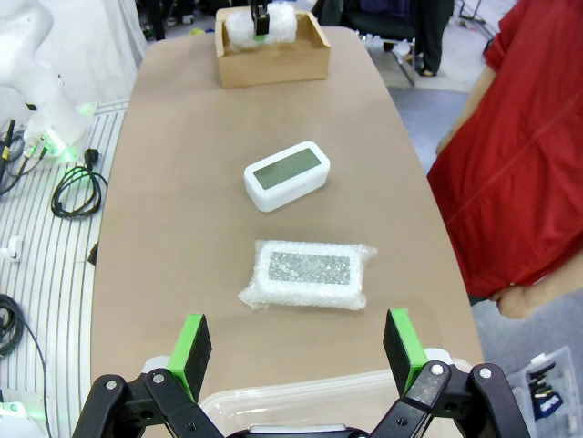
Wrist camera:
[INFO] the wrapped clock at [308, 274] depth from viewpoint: 0.44 metres.
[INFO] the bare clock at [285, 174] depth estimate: 0.52 metres.
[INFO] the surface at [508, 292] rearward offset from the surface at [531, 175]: 0.14 metres.
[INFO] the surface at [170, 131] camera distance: 0.62 metres.
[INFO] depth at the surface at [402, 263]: 0.51 metres.
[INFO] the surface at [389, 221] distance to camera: 0.54 metres.
